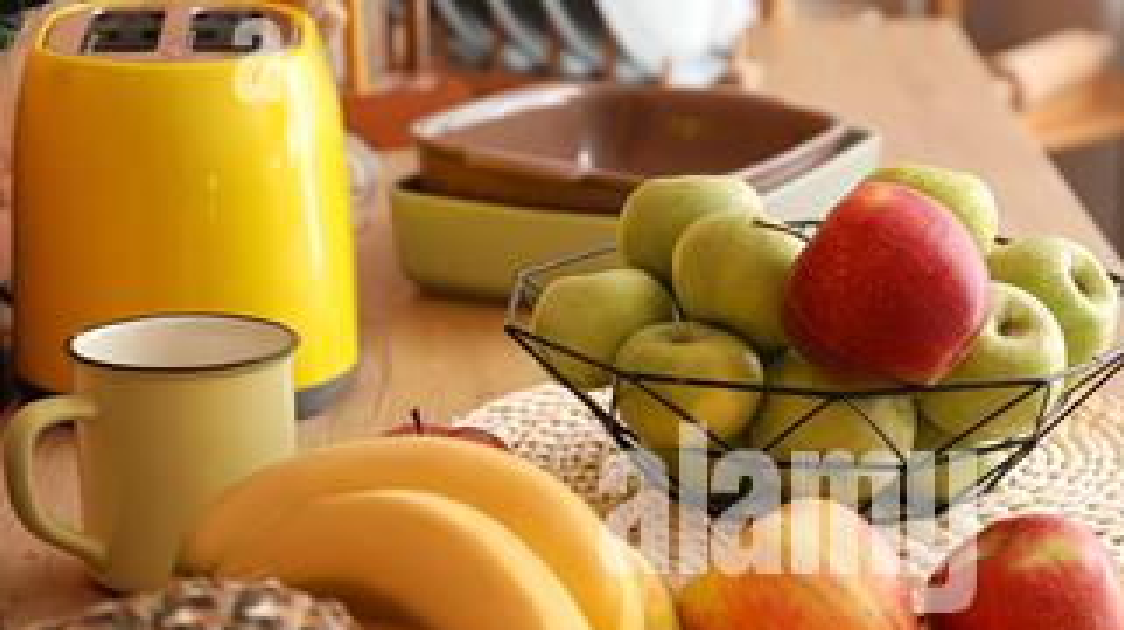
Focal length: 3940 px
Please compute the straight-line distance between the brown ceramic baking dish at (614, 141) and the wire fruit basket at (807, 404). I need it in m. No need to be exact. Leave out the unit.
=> 0.64
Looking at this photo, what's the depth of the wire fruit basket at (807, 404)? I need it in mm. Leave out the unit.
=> 1690
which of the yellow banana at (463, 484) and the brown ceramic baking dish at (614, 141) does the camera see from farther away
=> brown ceramic baking dish
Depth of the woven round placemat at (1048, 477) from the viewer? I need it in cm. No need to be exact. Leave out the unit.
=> 181
